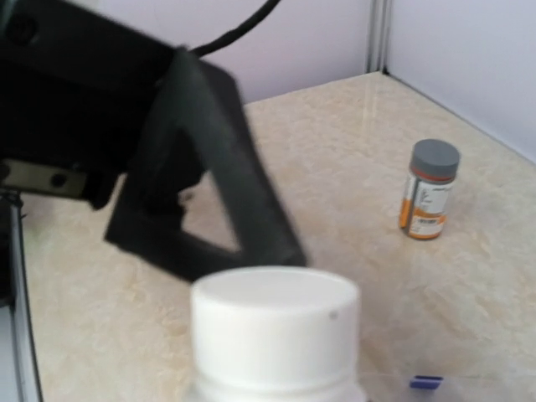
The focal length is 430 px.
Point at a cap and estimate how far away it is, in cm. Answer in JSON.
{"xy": [434, 158], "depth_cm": 42.0}
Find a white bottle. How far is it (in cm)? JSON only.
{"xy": [274, 328], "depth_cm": 5.6}
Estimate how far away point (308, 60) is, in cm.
81.7
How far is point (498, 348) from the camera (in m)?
0.365
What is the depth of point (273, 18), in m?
0.727
